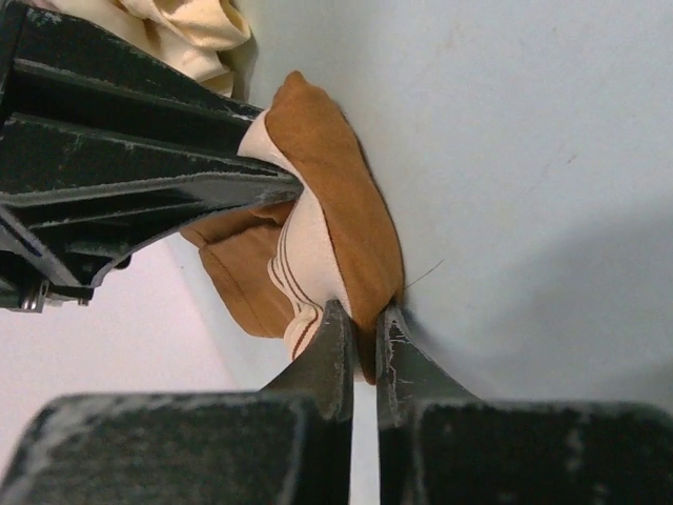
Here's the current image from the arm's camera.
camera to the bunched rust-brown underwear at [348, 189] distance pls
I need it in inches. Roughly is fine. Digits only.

5

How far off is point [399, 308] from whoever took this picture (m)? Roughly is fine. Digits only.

0.14

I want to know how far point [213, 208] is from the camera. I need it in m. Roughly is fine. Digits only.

0.16

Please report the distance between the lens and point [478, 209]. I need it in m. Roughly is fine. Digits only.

0.10

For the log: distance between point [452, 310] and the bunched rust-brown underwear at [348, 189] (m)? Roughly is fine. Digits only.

0.04

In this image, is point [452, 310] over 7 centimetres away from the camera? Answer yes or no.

yes

